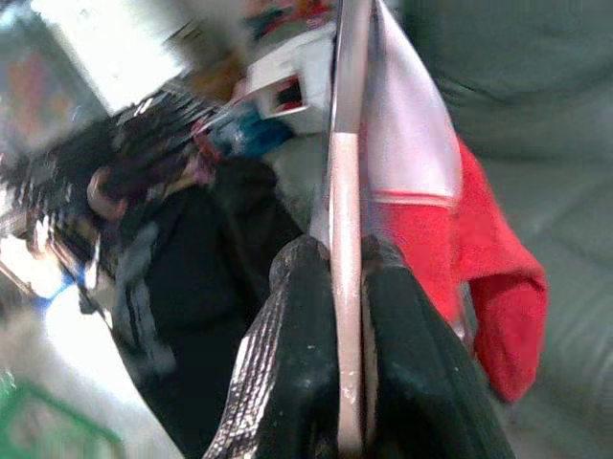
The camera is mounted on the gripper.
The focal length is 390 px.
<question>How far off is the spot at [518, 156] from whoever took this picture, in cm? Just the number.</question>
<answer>90.3</answer>
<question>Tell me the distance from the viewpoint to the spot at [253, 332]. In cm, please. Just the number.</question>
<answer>6.6</answer>
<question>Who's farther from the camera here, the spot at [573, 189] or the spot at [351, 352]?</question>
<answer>spot at [573, 189]</answer>
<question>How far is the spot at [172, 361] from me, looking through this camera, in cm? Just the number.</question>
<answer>57.3</answer>
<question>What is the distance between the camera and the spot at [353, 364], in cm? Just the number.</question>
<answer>6.7</answer>
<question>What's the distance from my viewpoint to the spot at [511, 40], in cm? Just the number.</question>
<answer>86.7</answer>
